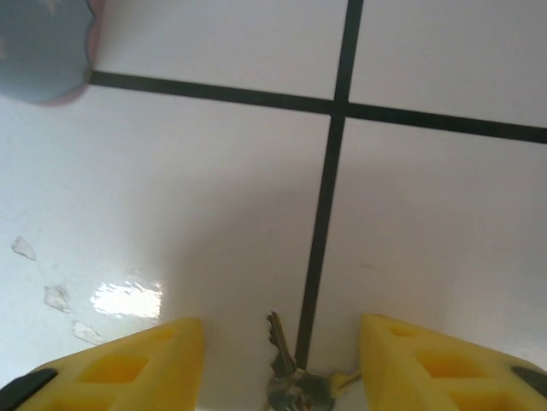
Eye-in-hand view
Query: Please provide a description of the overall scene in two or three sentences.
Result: The photo looks down on a glossy white tiled surface with dark grout lines. A small bunch of metal keys lies near the bottom edge, between two yellow gripper fingers. Part of a greyish-blue object with pale star shapes and a pinkish edge is visible in the upper-left corner.
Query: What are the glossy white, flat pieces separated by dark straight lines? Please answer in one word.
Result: Tiles
Query: Side offset from my fingertips to the key at x=287, y=372 in centimeters? Leave out the unit. Use signs: + is right.
Result: 0.2
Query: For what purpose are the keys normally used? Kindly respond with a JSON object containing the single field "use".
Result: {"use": "opening and closing locks"}
